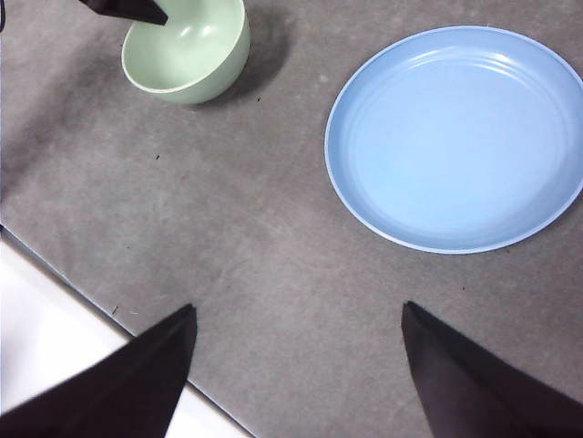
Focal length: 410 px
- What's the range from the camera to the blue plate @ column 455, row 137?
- 35 cm
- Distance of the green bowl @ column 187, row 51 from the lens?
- 45 cm
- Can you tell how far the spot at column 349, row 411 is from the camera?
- 30 cm
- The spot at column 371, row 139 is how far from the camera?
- 37 cm
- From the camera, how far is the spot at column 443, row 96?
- 36 cm
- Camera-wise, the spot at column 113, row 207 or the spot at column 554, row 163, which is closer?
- The spot at column 554, row 163
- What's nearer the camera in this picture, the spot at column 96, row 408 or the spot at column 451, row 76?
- The spot at column 96, row 408
